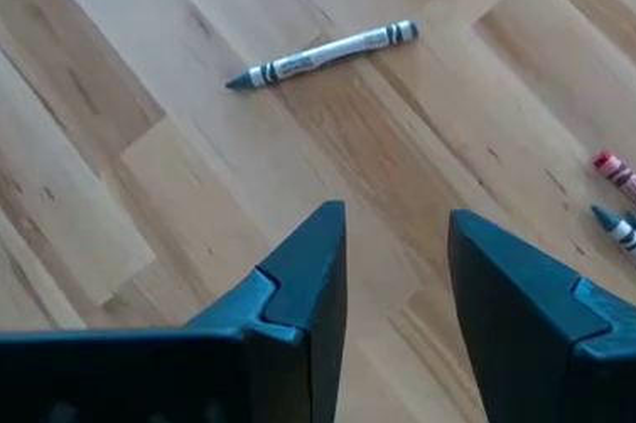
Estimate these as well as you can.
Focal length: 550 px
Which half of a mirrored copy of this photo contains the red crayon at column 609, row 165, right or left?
Left
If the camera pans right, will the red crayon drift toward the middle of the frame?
Yes
